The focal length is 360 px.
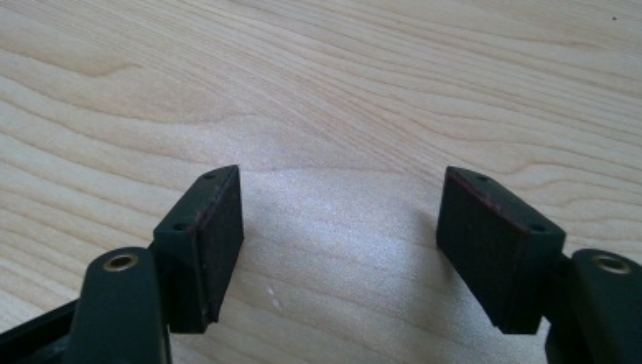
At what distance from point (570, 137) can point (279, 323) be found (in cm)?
12.1

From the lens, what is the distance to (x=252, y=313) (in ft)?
0.323

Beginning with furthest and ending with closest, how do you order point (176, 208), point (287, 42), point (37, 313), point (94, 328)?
point (287, 42) > point (37, 313) > point (176, 208) > point (94, 328)

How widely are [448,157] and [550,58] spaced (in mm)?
72

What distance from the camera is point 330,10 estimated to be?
0.160 metres

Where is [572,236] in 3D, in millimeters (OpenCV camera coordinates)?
(79, 17, 114)

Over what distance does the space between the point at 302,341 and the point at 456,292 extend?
0.152 feet

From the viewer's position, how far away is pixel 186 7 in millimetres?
158

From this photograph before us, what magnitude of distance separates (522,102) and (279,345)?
123 mm

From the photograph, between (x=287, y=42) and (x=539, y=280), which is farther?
(x=287, y=42)

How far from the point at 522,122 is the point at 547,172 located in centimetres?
2.1

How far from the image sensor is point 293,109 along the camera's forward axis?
0.435 ft

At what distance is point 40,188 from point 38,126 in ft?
0.088

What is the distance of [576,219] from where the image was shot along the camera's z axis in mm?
116

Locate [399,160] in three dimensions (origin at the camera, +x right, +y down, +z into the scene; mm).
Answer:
(27, -7, 124)

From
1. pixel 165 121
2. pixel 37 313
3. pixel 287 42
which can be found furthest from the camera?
pixel 287 42

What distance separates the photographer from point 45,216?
10.9 cm

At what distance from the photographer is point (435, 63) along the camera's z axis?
0.147 metres

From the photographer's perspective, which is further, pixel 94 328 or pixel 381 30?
pixel 381 30

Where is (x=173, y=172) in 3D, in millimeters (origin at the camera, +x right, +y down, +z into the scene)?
(-49, -3, 118)

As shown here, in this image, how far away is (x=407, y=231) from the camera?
11.2 cm

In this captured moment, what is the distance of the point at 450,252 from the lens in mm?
101

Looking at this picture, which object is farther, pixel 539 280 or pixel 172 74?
pixel 172 74
